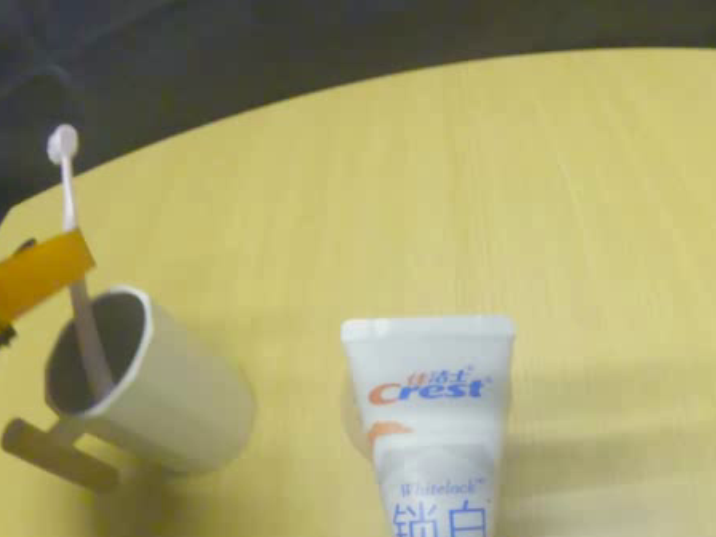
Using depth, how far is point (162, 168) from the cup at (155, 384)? About 17.2 in
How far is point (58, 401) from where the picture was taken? About 7.6 in
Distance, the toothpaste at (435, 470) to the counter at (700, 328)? About 7.6 in
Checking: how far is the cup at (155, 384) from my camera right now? About 8.0 in
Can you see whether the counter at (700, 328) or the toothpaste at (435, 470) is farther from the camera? The counter
